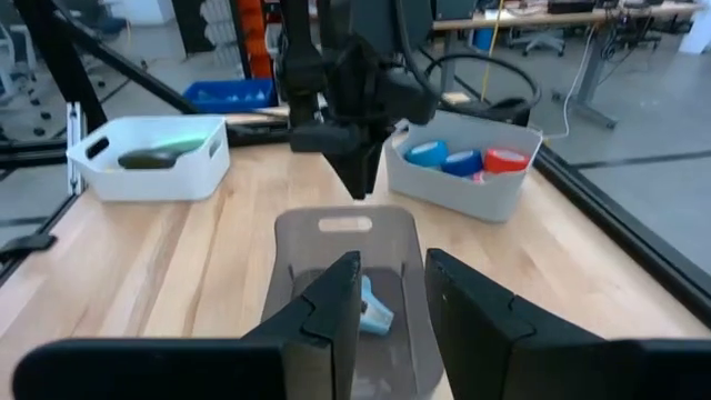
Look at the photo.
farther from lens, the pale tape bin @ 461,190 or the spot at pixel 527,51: spot at pixel 527,51
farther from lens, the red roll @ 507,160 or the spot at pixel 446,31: spot at pixel 446,31
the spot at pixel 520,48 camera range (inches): 174.4
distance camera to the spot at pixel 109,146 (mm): 578
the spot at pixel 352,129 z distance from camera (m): 0.304
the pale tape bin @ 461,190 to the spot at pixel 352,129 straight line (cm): 21.6
